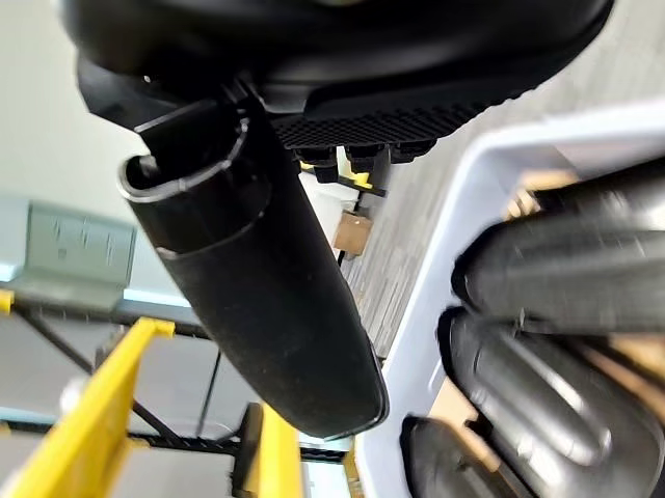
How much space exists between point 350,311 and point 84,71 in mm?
69

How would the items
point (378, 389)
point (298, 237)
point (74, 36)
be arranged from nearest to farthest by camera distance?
point (74, 36) < point (298, 237) < point (378, 389)

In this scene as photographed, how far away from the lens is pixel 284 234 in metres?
0.060

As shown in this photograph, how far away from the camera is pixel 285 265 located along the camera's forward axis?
6.2 cm

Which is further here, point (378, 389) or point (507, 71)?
point (378, 389)

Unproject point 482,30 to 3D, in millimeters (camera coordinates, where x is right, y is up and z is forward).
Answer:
(21, 31, 43)

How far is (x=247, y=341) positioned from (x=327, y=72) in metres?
0.055

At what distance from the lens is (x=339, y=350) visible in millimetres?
79

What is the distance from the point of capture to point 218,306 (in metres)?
0.063

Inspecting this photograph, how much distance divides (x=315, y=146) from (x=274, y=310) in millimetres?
40

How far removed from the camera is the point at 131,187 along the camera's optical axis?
0.052 metres

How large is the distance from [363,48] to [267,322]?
0.052m

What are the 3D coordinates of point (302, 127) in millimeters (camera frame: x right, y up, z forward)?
(-6, 27, 63)

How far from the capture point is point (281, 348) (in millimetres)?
72

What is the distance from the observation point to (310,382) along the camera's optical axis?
8.0 cm

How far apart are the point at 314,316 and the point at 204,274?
0.026 metres

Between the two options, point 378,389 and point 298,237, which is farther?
point 378,389

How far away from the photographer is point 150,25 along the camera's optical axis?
0.135 feet

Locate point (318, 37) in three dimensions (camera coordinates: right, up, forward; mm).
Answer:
(-2, 30, 42)

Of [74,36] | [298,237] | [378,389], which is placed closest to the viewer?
[74,36]

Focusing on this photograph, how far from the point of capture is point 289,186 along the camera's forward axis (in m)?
0.061

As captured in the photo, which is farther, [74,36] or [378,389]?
[378,389]

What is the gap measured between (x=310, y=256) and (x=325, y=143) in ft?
0.090
